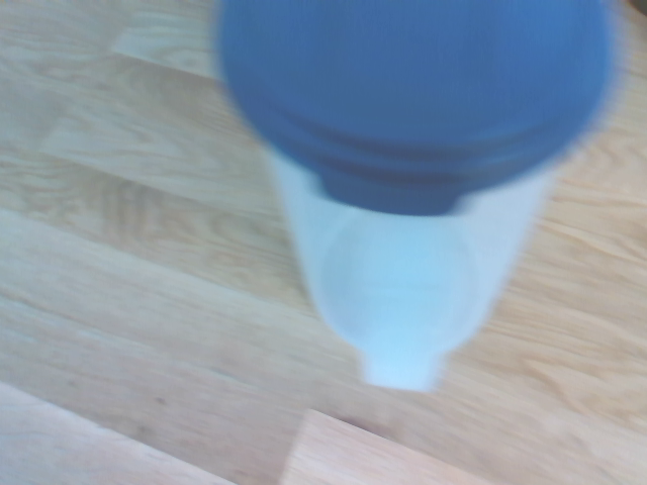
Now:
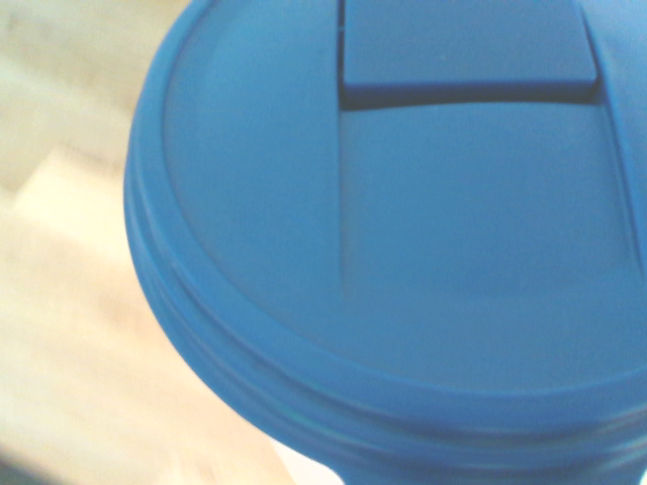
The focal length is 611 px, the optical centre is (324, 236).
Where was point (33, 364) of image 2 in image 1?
out of view
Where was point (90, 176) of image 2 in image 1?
[366, 443]
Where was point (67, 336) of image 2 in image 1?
out of view
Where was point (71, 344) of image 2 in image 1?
out of view
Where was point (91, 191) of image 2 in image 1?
[373, 468]
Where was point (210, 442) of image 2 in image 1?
out of view
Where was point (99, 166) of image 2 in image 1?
[374, 425]
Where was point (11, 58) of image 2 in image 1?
[229, 277]
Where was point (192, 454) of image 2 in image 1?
out of view
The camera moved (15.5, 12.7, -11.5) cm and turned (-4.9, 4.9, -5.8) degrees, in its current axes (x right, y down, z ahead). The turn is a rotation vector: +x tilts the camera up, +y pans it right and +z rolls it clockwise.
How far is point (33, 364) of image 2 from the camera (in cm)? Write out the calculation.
Match in image 1: out of view, so can't triangulate
Estimated depth: about 39.3 cm
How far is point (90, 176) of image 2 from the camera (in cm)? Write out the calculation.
Match in image 1: (366, 443)
Lens distortion: small
Without the rotation = (366, 443) rotated by (4.9, -4.9, 5.8) degrees = (295, 387)
Parallax in y = 387 - 176 = 211 px
Pixels from centre = 387 - 236 = 151 px
Depth = (focal length * move down - pixels from centre * move ahead) / parallax = (611 * 12.7 - 151 * (-11.5)) / 211 = (7759.7 - (-1736.5)) / 211 = 9496.2 / 211 = 45.0 cm
